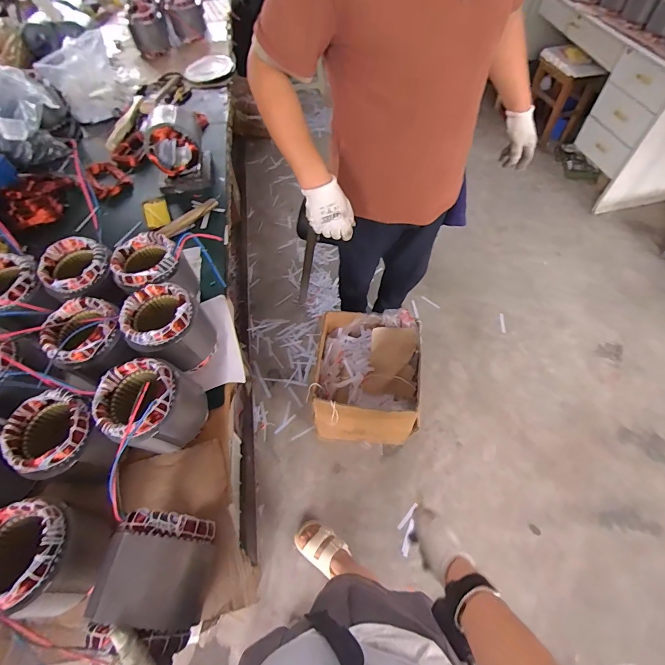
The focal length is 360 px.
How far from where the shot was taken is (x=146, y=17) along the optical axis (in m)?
1.68

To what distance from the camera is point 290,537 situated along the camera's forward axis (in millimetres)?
1358

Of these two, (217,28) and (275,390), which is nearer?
(275,390)

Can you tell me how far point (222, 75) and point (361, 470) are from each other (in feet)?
5.93

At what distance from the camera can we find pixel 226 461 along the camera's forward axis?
0.71 m

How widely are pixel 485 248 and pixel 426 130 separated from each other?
130.2 cm

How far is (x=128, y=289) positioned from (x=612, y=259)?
237.4 centimetres

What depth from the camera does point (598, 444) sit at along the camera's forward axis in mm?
1450

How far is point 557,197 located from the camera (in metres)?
2.16

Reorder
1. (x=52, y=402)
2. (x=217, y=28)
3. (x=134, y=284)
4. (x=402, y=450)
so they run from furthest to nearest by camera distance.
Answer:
(x=217, y=28), (x=402, y=450), (x=134, y=284), (x=52, y=402)

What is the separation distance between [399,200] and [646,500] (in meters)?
1.52

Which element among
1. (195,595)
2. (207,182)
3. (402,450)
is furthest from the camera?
(402,450)

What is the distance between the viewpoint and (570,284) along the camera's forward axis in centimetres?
192.0

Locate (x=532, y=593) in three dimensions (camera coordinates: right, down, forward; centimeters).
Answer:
(69.8, 91.3, 127.5)

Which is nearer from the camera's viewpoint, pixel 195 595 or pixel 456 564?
pixel 456 564

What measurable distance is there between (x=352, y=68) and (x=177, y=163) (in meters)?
0.69

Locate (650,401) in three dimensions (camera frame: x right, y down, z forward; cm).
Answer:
(134.1, 29.0, 153.8)

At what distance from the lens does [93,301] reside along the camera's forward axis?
0.75 meters

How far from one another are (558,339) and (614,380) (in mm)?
276

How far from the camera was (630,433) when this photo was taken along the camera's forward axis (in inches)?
57.53

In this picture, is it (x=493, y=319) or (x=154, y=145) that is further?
(x=493, y=319)

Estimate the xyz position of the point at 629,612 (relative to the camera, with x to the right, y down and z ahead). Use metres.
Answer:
(0.984, 0.929, 1.209)

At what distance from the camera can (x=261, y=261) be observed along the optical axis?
6.848 ft
